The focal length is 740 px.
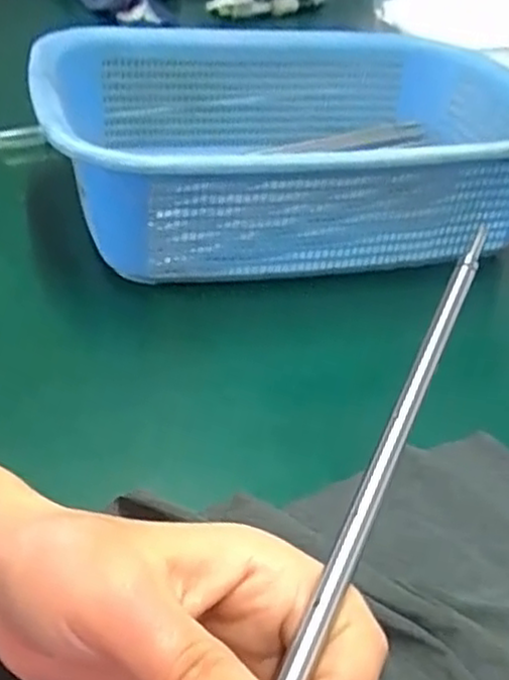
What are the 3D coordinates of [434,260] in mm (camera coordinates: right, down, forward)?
(124, -48, 530)

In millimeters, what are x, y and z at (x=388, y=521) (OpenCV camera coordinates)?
(62, 86, 334)

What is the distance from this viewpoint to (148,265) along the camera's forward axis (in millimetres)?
467

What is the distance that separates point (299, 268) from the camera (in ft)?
1.629

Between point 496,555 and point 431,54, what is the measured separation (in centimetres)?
43.5

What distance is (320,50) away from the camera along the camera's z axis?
2.077 feet

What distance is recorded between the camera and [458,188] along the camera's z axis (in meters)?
0.485

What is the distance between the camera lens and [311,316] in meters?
0.491

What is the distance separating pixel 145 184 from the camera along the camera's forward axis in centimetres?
41.7

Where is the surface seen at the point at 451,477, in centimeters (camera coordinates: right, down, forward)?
(9.6, 6.9, 35.3)

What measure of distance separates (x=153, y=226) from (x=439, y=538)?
23.9 centimetres

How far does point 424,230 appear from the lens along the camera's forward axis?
0.508 metres

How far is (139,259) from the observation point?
1.527 ft

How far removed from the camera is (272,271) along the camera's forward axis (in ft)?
1.619
